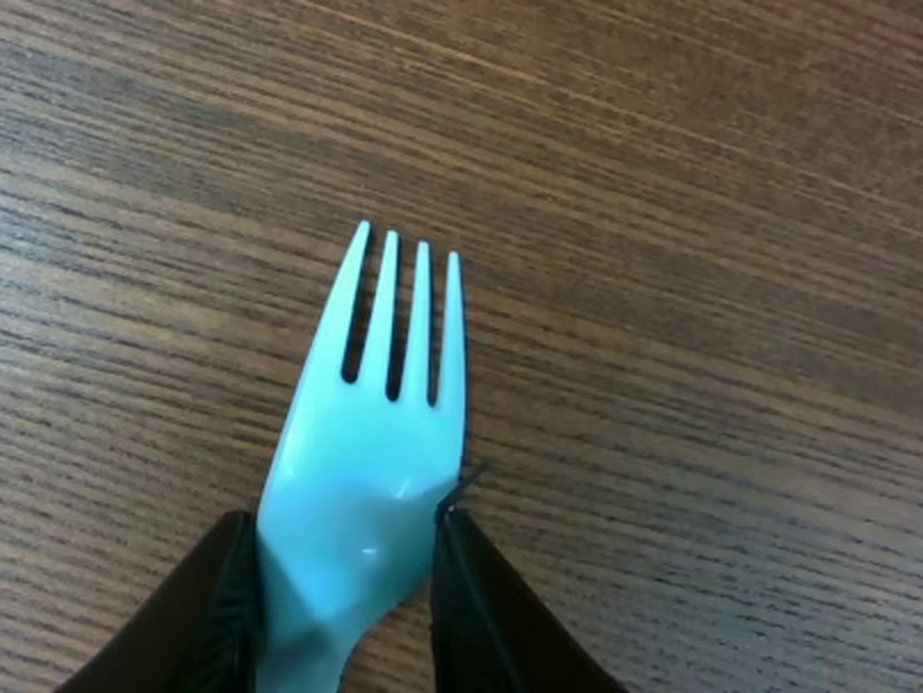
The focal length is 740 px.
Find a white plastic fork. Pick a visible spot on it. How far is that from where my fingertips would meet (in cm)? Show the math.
Where the fingertips would meet: pixel (344, 546), depth ≈ 9.5 cm
White plastic fork: pixel (368, 454), depth ≈ 10.1 cm
Forward = object depth - fingertip depth = 10.1 - 9.5 = 0.6 cm
Right of the fingertips ≈ 0.3 cm
Down from the fingertips ≈ -1.0 cm
Distance = sqrt(forward^2 + right^2 + down^2) = sqrt(0.6^2 + 0.3^2 + (-1.0)^2) = 1.2 cm
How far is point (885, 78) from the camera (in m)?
0.125
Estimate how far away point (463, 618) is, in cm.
7.3
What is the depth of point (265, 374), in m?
0.105
